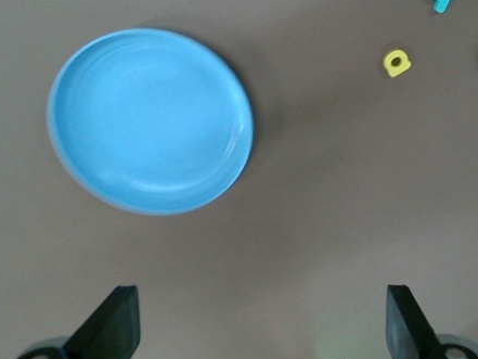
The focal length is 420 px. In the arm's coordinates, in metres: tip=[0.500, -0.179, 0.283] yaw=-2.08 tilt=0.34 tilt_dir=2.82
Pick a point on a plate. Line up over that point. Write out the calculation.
Plate: pixel (150, 120)
Where the gripper would land: (260, 79)
Error right in the picture ≈ -0.115 m
Error up in the picture ≈ -0.036 m
Picture right, in the arm's axes = (cos(yaw), sin(yaw)) = (cos(-2.08), sin(-2.08)) = (-0.487, -0.873)
Picture up, in the arm's axes = (-sin(yaw), cos(yaw)) = (0.873, -0.487)
Move = error right * picture right + error up * picture up = -0.115 * (-0.487, -0.873) + (-0.036) * (0.873, -0.487) = (0.025, 0.118) m
Goal = tip + move = (0.500, -0.179) + (0.025, 0.118) = (0.525, -0.061) m
Distance to move = sqrt(0.025^2 + 0.118^2) = 0.121 m
Lined up already (within 0.02 m)? 0.121 >= 0.02, so no
